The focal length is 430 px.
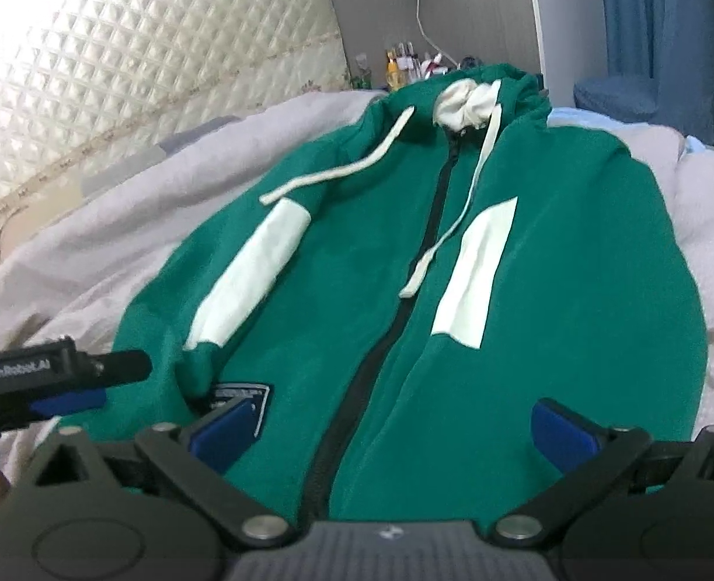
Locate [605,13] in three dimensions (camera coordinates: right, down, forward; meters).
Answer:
(1.086, -1.259, 1.369)

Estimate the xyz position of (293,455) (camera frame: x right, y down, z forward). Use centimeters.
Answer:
(-3.6, 9.0, 22.0)

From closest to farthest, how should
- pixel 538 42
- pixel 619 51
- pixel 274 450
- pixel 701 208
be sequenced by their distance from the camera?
pixel 274 450 < pixel 701 208 < pixel 538 42 < pixel 619 51

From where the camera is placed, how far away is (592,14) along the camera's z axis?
1276 millimetres

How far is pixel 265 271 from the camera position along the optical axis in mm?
339

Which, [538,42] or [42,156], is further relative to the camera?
[538,42]

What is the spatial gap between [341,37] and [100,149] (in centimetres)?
73.2

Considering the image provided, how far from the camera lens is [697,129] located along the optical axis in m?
1.005

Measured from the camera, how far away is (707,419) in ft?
0.547

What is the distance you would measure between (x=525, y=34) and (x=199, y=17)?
0.931m

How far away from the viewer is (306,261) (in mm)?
373

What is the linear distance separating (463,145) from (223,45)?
0.679 m

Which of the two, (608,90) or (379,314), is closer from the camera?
(379,314)

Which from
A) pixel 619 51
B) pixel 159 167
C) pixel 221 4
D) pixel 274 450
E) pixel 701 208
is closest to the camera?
pixel 274 450

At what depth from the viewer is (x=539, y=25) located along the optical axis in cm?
101.7

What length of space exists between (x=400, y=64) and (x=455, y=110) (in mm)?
761

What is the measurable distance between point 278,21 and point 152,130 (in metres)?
0.422

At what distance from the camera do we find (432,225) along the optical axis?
398mm

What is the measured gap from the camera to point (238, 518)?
56 millimetres

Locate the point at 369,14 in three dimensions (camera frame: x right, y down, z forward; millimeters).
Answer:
(27, -865, 1136)

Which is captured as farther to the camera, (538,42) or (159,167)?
(538,42)

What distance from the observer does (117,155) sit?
2.587 ft
